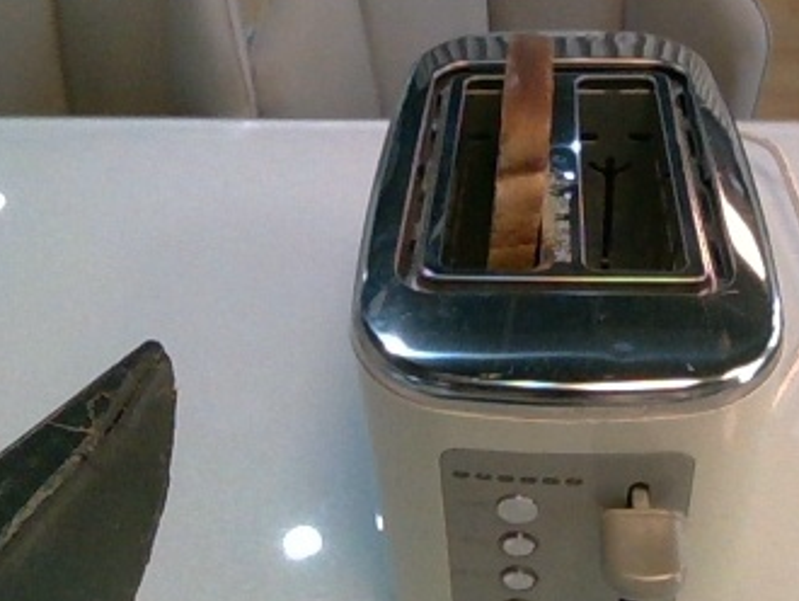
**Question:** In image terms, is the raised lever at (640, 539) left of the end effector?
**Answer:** nope

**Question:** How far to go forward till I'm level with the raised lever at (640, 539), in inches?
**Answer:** Looks like 5.7 in.

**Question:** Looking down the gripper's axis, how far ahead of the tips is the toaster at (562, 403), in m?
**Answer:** Approx. 0.151 m.

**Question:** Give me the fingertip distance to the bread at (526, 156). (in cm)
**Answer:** That's about 26.6 cm.

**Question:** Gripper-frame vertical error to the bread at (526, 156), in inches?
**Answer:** For the arm to point straight at the bread at (526, 156), its up/down shift in the gripper frame is 4.3 in down.

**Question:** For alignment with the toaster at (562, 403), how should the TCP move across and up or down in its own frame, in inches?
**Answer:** The gripper should go 0.6 in right and 5.8 in down.

